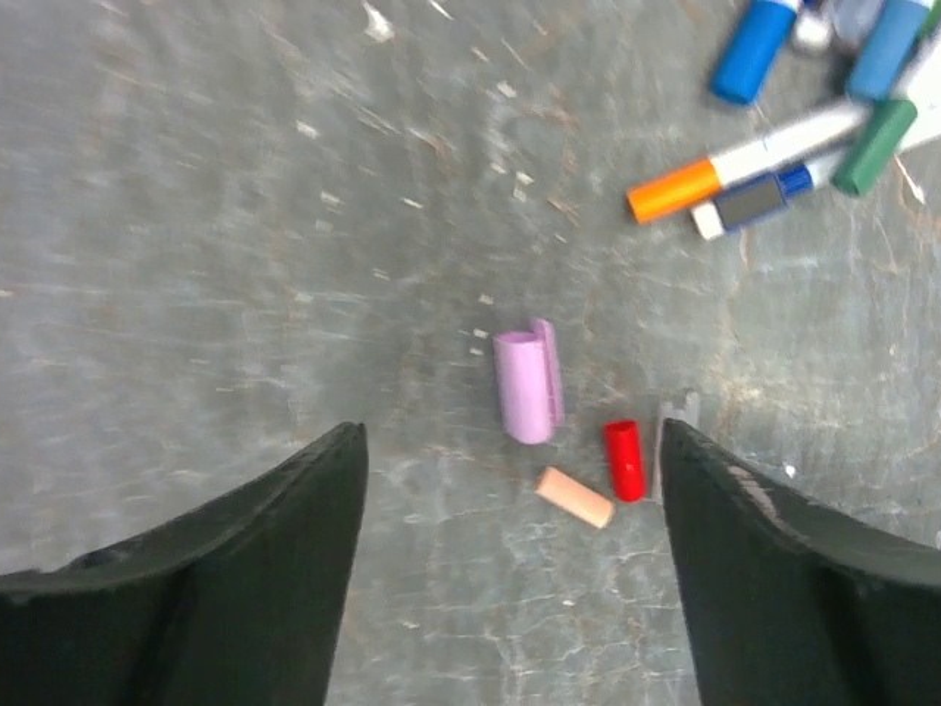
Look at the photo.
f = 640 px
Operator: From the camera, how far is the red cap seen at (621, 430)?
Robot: 0.245 metres
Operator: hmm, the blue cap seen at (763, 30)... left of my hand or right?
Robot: right
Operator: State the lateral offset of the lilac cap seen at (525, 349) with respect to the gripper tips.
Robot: right 0.004 metres
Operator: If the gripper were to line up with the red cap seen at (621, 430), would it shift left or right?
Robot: right
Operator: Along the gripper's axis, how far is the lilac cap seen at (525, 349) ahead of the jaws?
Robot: 0.065 metres
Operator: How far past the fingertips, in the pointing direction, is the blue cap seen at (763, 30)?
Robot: 0.127 metres
